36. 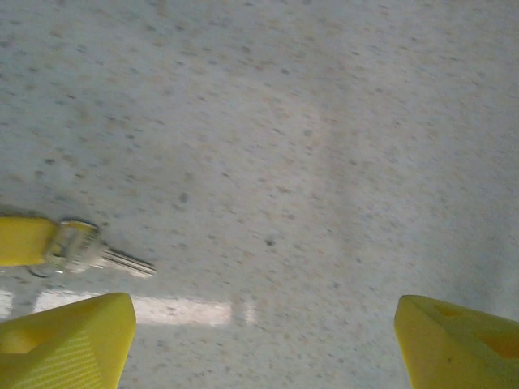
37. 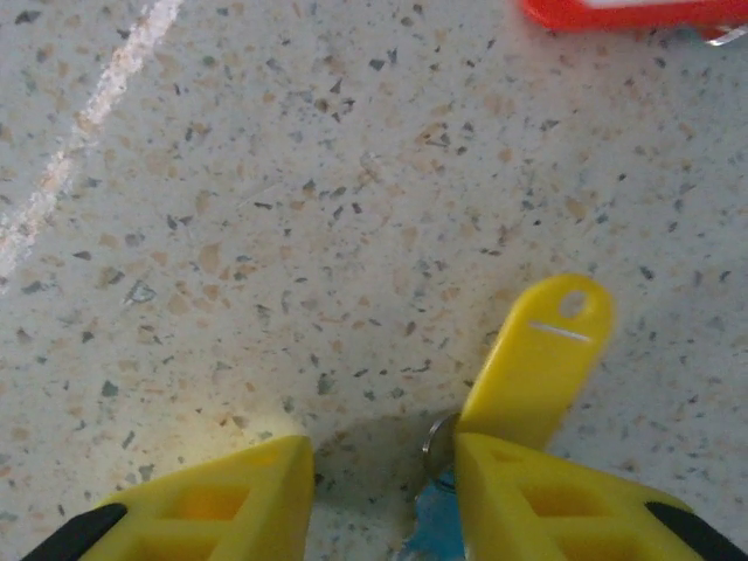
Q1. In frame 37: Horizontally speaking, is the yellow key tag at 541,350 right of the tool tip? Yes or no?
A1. yes

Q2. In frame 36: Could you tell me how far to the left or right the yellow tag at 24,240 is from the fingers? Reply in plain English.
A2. Seen from the wrist camera, the yellow tag at 24,240 is offset from the fingertips by 10.7 centimetres to the left.

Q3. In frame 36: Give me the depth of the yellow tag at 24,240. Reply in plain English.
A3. The depth at the yellow tag at 24,240 is 14.0 centimetres.

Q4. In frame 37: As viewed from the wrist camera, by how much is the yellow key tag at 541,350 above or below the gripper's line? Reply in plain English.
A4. Looking through the wrist camera, the vertical separation between the gripper's forward line and the yellow key tag at 541,350 is 2.0 centimetres up.

